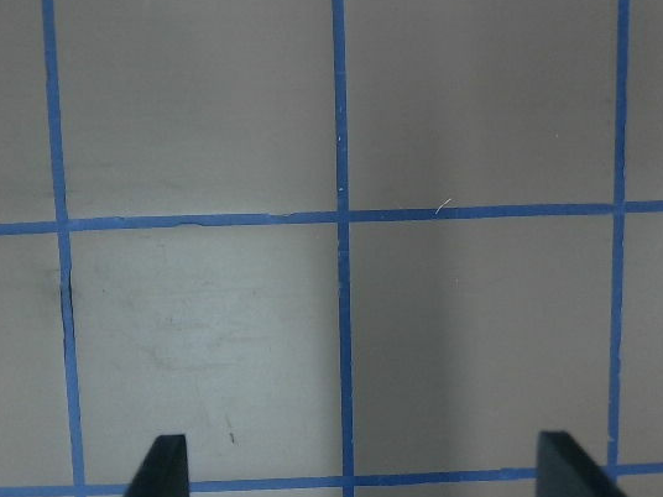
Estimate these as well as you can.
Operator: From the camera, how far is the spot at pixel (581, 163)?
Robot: The spot at pixel (581, 163) is at a depth of 0.500 m.
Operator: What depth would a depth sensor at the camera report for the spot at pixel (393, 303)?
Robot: The spot at pixel (393, 303) has a depth from the camera of 0.505 m.
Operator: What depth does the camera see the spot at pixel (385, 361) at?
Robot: The range from the camera to the spot at pixel (385, 361) is 0.510 m.
